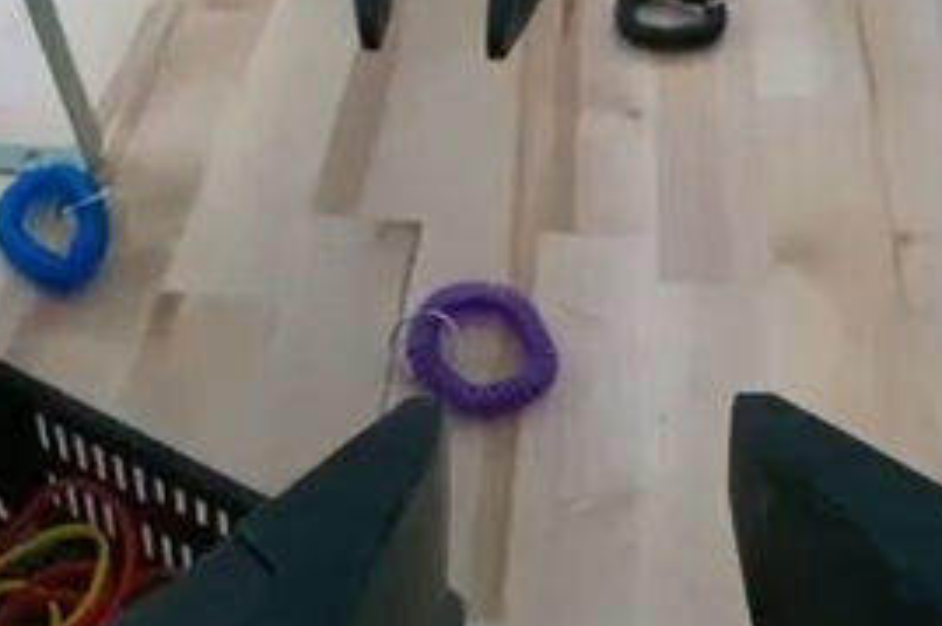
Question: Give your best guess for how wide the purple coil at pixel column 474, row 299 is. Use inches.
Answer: About 1.8 inches, judging by the image.

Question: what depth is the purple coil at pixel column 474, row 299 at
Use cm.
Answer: 39.4 centimeters from the camera.

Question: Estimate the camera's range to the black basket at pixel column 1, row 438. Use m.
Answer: About 0.312 meters from the camera.

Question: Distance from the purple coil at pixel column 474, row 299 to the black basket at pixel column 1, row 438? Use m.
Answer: About 0.157 meters apart.

